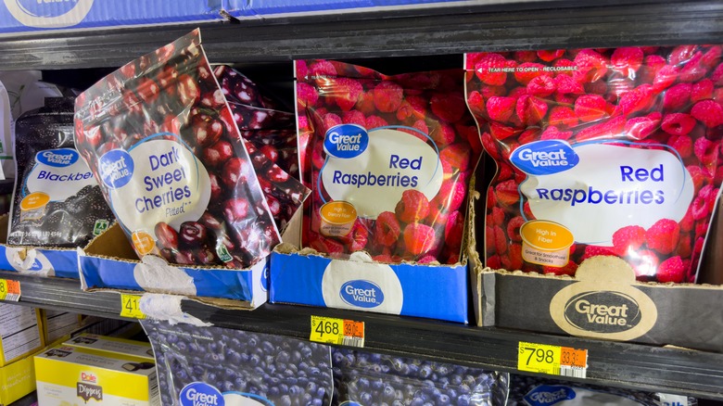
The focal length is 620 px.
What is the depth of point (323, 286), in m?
0.636
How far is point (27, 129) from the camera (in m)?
0.840
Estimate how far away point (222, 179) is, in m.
0.632
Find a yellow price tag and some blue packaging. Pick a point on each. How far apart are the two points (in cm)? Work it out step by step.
Yellow price tag: pixel (551, 360), depth: about 57.1 cm
Blue packaging: pixel (371, 285), depth: about 61.7 cm
Gap in the image plane: about 17.6 cm
Depth gap = 61.7 - 57.1 = 4.6 cm
Straight-line distance = sqrt(gap in the image plane^2 + depth gap^2) = sqrt(17.6^2 + 4.6^2) = 18.2 cm
